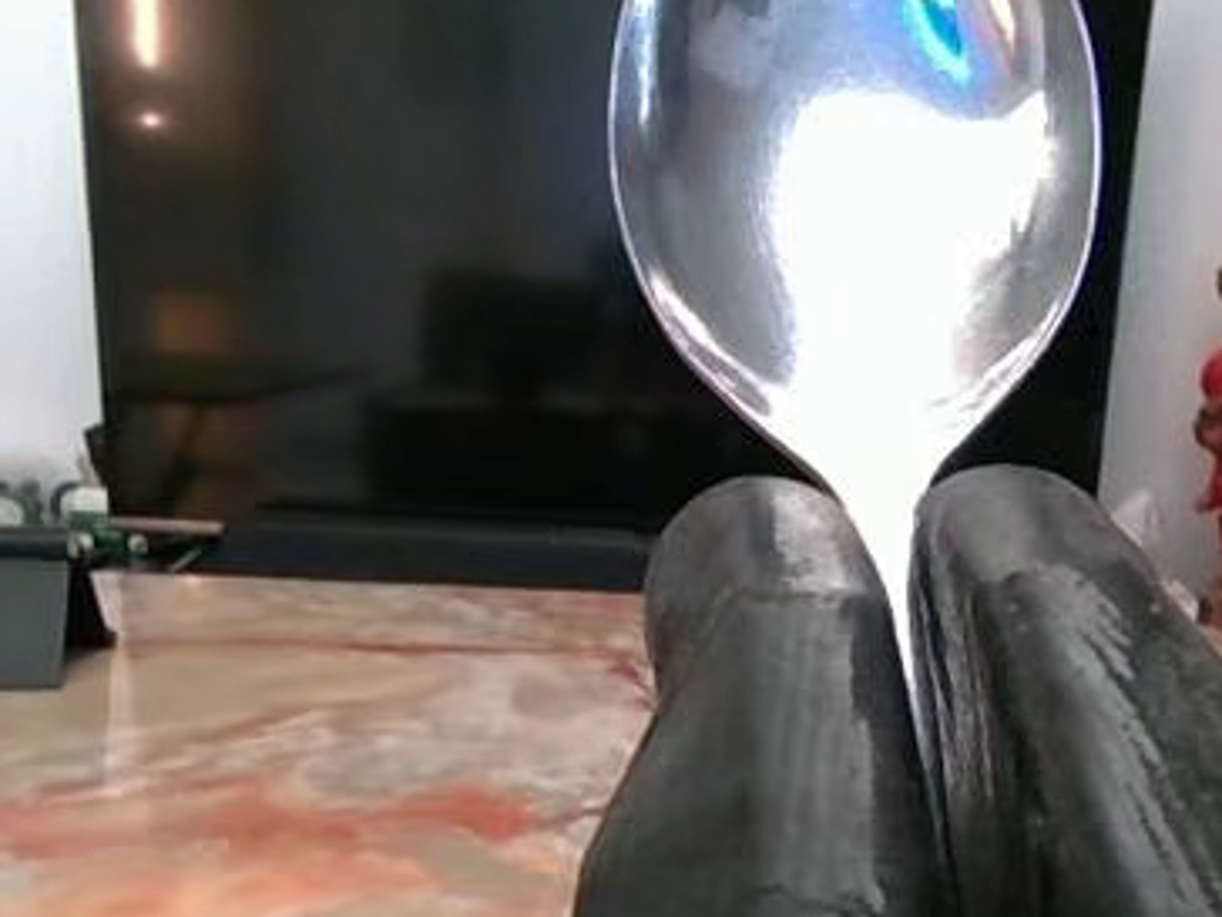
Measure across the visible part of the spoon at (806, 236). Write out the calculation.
True span ≈ 3.8 cm
Edge pixels: (626, 236), (1089, 236)
Span in pixels = 1089 - 626 = 463 px
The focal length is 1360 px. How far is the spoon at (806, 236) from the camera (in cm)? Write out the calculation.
Distance from the camera = focal length * true span / span in pixels = 1360 * 3.8 / 463 = 11.2 cm
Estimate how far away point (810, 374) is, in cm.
10.9
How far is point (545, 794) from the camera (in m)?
0.583
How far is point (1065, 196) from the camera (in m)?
0.112
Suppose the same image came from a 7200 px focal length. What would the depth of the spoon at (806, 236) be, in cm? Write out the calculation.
Distance from the camera = focal length * true span / span in pixels = 7200 * 3.8 / 463 = 59.1 cm
